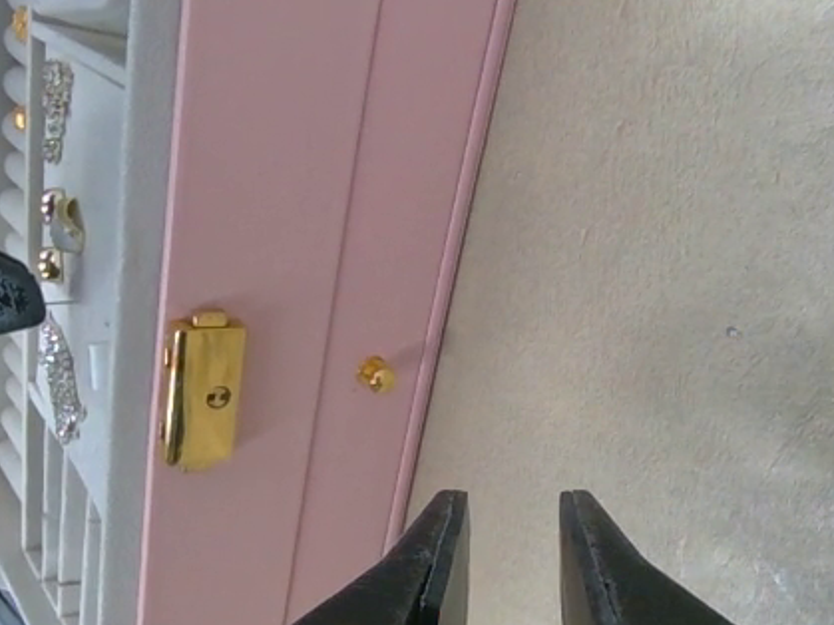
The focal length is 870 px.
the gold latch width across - 0.6 inches
